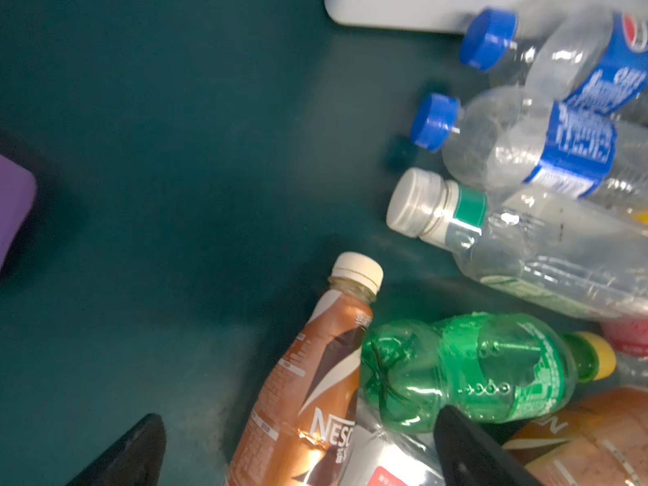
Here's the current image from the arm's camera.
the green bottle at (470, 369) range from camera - 16.2 centimetres
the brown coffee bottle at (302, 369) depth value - 14.5 centimetres
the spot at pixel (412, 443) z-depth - 17.4 centimetres
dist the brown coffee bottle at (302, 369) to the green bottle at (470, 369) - 9.7 centimetres
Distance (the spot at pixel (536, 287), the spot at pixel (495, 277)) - 2.2 centimetres
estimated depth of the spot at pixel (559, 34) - 20.2 centimetres
